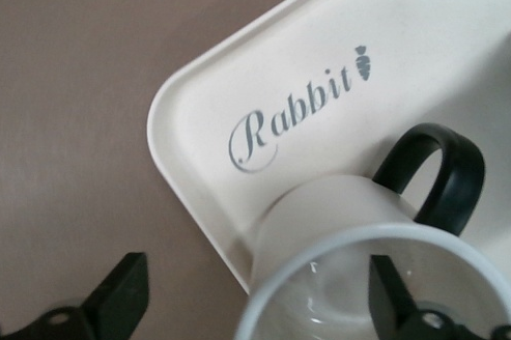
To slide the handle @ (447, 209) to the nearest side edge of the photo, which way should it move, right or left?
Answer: right
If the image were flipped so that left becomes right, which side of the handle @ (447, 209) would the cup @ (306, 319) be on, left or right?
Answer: right
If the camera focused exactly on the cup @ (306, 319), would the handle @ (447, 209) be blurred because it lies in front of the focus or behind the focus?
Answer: in front of the focus
